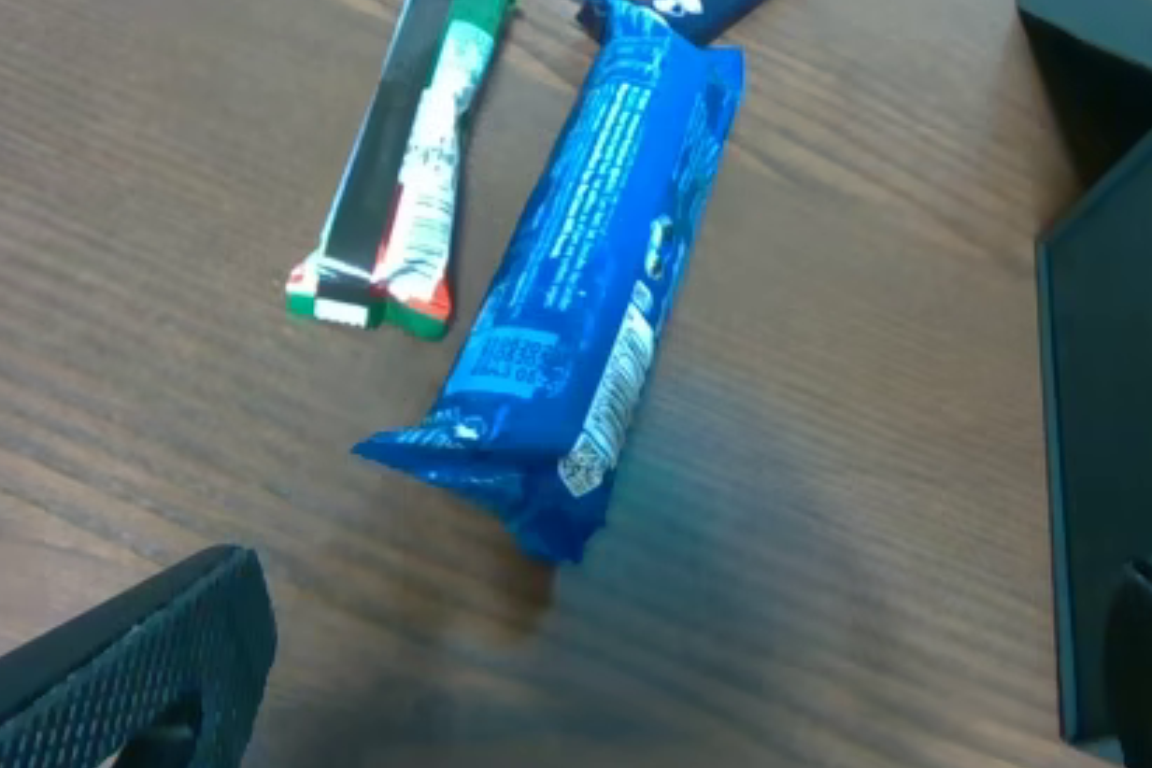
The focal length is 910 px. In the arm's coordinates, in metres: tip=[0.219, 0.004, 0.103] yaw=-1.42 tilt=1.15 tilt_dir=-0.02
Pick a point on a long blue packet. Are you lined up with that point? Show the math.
Long blue packet: at (514, 441)
Where the gripper would land if lowered straight down: below the image
Offset right in the image ≈ -0.006 m
Offset up in the image ≈ 0.055 m
Image right, in the arm's axes = (cos(yaw), sin(yaw)) = (cos(-1.42), sin(-1.42)) = (0.150, -0.989)
Image up, in the arm's axes = (-sin(yaw), cos(yaw)) = (0.989, 0.150)
Move = offset right × image right + offset up × image up = -0.006 × (0.150, -0.989) + 0.055 × (0.989, 0.150) = (0.053, 0.014) m
New position = tip + move = (0.219, 0.004) + (0.053, 0.014) = (0.272, 0.018) m
Length of the move = √(0.053² + 0.014²) = 0.055 m
Lined up (within 0.02 m)? 0.055 ≥ 0.02, so no
